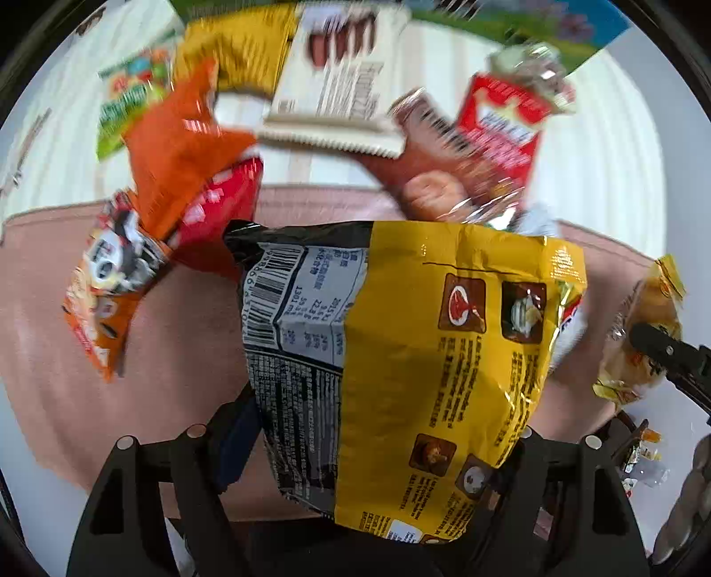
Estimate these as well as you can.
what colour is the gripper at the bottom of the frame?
It's black.

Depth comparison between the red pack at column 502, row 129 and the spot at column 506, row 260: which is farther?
Probably the red pack at column 502, row 129.

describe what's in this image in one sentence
A wrist camera view of a large printed packet close to a black gripper, with various small wrapped snack packs spread on a table behind it.

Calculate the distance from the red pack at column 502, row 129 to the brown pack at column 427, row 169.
Looks like 10.1 cm.

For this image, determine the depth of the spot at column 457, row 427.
The spot at column 457, row 427 sits about 6.8 cm away.

